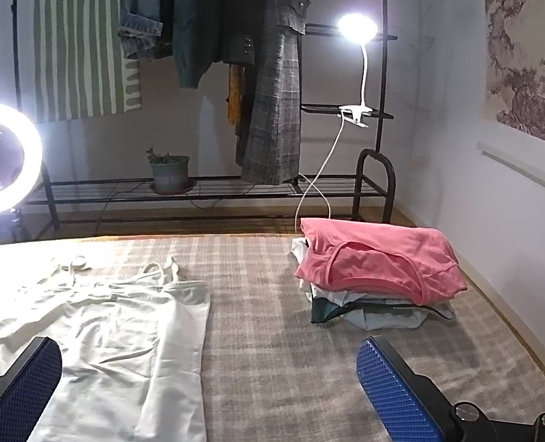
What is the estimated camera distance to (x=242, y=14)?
2.894ft

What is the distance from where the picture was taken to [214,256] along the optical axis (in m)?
0.671

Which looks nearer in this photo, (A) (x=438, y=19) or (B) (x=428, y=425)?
(B) (x=428, y=425)

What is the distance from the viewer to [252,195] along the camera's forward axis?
1278 millimetres

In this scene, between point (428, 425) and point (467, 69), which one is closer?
point (428, 425)

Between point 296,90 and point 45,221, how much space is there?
1225 mm

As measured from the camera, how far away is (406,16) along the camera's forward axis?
144.2 cm

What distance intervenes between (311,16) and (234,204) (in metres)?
0.964

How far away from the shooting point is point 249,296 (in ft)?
1.824

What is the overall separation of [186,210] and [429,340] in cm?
129.7

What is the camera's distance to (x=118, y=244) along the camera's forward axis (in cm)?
69.5

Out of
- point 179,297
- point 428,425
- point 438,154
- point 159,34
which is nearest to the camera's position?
point 428,425

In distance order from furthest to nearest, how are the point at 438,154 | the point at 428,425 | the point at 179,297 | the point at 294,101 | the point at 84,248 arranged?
the point at 438,154 → the point at 294,101 → the point at 84,248 → the point at 179,297 → the point at 428,425

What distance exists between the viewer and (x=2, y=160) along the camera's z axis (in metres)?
0.602

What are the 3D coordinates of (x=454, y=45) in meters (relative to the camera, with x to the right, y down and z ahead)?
(0.797, -0.728, 1.207)

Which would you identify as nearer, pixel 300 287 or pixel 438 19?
pixel 300 287

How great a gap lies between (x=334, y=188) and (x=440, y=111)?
621 millimetres

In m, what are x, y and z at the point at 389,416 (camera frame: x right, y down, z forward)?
(0.037, 0.056, 0.088)

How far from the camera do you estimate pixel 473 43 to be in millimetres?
1073

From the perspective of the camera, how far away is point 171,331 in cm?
44.2

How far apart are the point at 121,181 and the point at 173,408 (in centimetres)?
118.5

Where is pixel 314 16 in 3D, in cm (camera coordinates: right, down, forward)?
(22.7, -92.0, 139.8)

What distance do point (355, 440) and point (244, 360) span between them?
0.178 m
